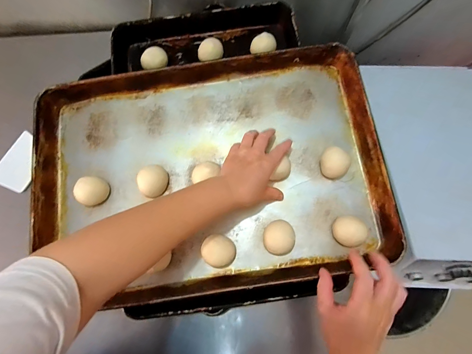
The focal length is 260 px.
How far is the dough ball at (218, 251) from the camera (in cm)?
45.4
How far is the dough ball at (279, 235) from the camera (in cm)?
45.7
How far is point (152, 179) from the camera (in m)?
0.47
